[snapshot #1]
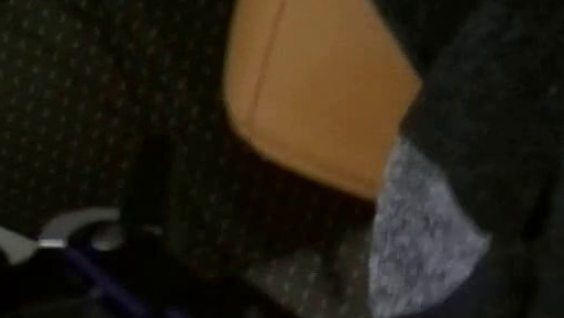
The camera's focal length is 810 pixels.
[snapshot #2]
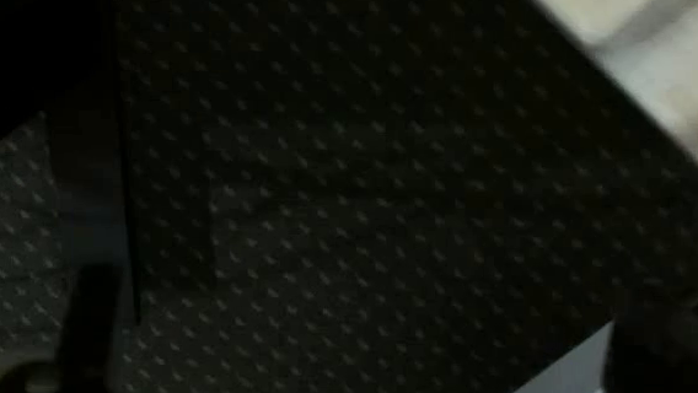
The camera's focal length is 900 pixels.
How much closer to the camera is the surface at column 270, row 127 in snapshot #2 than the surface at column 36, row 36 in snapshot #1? 6.2 inches
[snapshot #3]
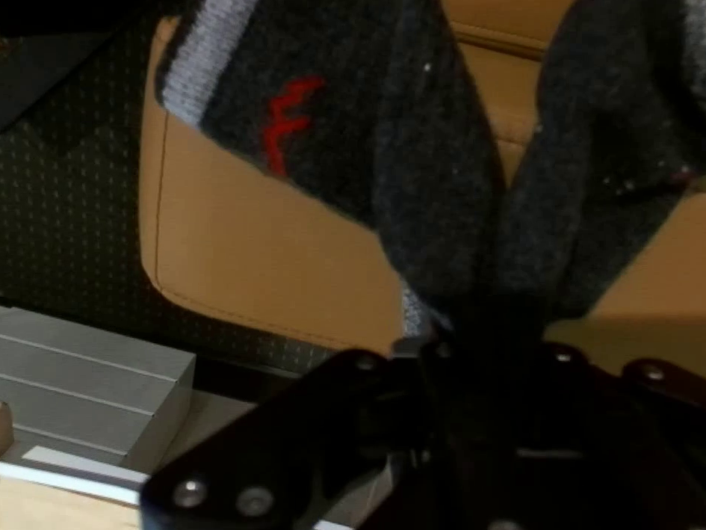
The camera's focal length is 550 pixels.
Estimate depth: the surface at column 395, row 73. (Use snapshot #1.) Approximately 9.0 inches
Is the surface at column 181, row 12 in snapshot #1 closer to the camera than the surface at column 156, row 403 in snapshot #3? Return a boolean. False
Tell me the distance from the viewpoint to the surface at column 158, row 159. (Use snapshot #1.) Approximately 5.8 inches
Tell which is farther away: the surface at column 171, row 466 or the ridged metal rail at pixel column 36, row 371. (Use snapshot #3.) The ridged metal rail at pixel column 36, row 371
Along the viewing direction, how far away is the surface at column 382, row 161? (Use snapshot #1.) Approximately 9.5 inches
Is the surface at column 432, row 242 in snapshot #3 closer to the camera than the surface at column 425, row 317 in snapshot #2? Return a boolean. True
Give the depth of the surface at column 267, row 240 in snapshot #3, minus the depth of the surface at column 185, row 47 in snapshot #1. -32.4 inches
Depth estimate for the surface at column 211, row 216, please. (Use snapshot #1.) Approximately 44.2 inches
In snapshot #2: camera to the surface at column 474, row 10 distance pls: Approximately 34.3 inches
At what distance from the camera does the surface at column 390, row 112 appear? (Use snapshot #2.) Approximately 36.0 inches
